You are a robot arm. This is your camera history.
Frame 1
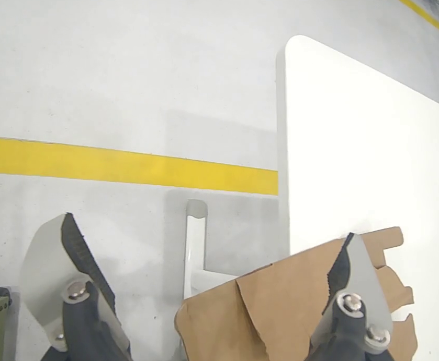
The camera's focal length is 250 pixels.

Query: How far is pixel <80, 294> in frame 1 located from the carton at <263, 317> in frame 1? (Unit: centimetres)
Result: I'd say 13.3 cm.
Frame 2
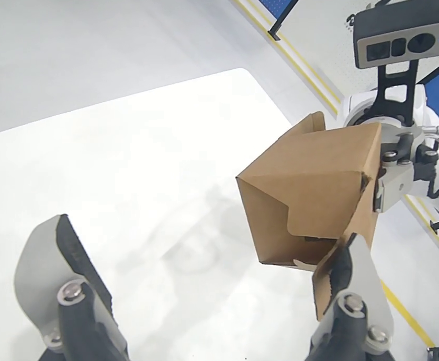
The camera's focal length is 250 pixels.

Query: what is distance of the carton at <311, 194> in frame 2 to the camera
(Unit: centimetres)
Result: The depth is 14.7 cm.
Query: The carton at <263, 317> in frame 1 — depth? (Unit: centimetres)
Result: Estimated at 16.7 cm.
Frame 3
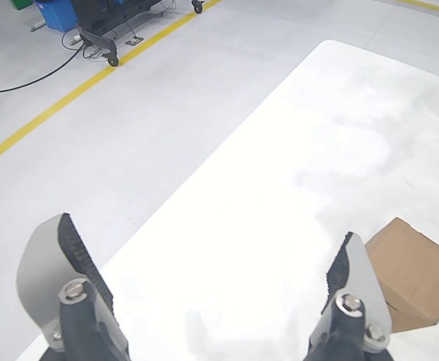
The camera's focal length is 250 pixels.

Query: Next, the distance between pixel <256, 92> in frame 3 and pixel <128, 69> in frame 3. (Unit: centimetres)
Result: Around 97.1 cm, point to point.
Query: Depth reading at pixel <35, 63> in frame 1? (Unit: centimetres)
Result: Maybe 76.0 cm.
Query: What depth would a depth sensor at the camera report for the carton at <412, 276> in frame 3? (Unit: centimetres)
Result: Estimated at 22.9 cm.
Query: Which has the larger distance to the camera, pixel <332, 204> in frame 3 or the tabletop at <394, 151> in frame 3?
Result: the tabletop at <394, 151> in frame 3
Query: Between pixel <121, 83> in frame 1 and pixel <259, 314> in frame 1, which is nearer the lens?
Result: The nearer one is pixel <259, 314> in frame 1.
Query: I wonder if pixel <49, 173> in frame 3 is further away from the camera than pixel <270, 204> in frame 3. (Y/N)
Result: Y
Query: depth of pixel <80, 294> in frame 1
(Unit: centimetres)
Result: It's about 7.8 cm away.
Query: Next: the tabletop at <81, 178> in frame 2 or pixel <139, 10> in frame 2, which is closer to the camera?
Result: The tabletop at <81, 178> in frame 2, I think.
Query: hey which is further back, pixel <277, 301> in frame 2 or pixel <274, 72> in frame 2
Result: Pixel <274, 72> in frame 2 lies farther out.
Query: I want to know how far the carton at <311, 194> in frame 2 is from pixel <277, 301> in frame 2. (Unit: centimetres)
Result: Close to 31.7 cm.
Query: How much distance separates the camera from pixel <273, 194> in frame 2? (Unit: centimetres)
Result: Around 16.3 cm.
